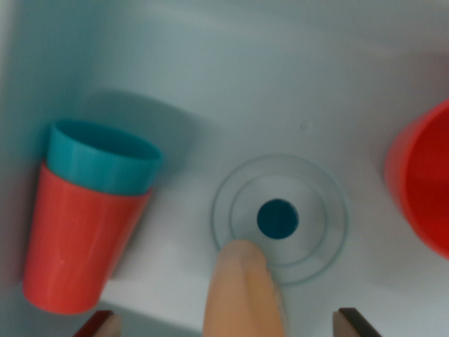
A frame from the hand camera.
Before I do anything, I need to know how wide the red-orange cup at x=77, y=242 is. I need it in centimeters. Digits only.
Answer: 3.4
Tell me the distance from the viewpoint to the red-orange cup at x=77, y=242. I need it in centimeters. Digits only.
Answer: 15.7
What's farther from the viewpoint: the red container at x=424, y=187 or the detergent bottle at x=243, y=291?
Answer: red container
Is the pale sink at x=210, y=76 or is the teal cup at x=102, y=156 the farther one from the camera?
Answer: pale sink
